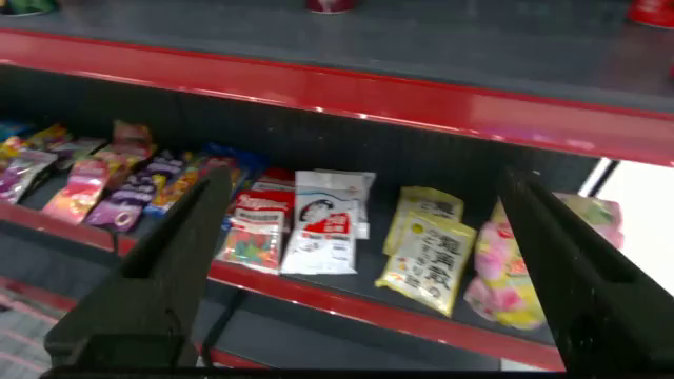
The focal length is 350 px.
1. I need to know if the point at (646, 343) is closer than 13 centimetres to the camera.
Yes.
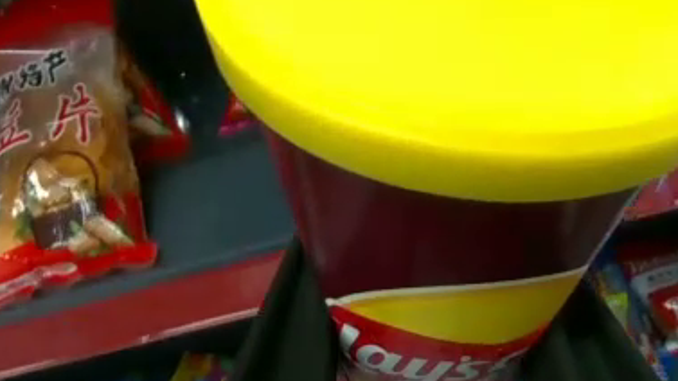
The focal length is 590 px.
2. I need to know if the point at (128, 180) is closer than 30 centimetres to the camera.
No.
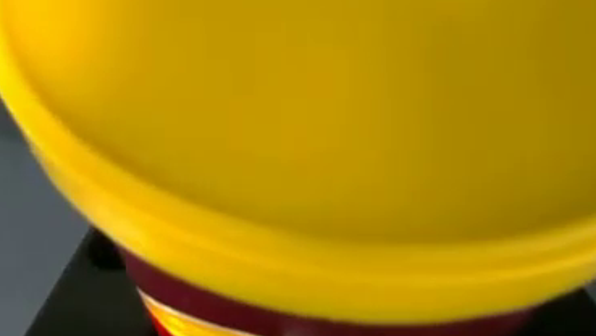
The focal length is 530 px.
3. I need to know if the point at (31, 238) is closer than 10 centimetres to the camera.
No.
